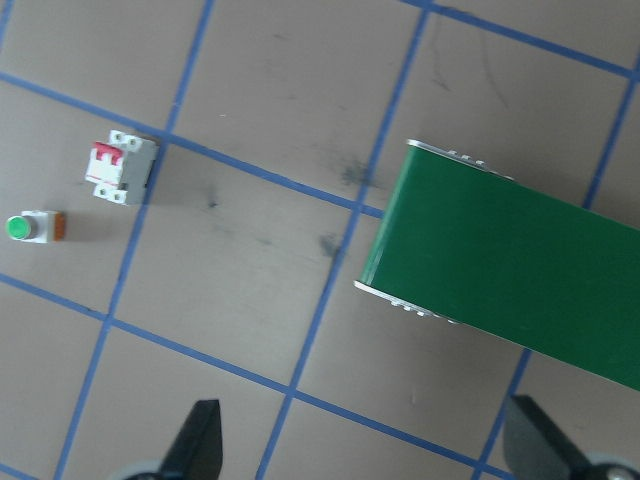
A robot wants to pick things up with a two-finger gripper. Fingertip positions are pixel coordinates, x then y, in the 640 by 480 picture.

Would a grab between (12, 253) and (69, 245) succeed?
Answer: No

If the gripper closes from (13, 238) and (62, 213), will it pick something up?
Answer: Yes

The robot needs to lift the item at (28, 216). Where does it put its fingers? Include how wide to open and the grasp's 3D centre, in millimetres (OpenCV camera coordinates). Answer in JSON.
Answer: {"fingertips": [[36, 203], [40, 251]], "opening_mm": 57, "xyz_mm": [-337, -12, 541]}

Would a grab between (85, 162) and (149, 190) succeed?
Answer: Yes

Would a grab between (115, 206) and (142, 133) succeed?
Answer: Yes

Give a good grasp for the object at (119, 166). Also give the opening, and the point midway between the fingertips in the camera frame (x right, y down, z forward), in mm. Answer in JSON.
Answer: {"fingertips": [[109, 204], [137, 130]], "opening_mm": 90, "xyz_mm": [-230, -79, 526]}

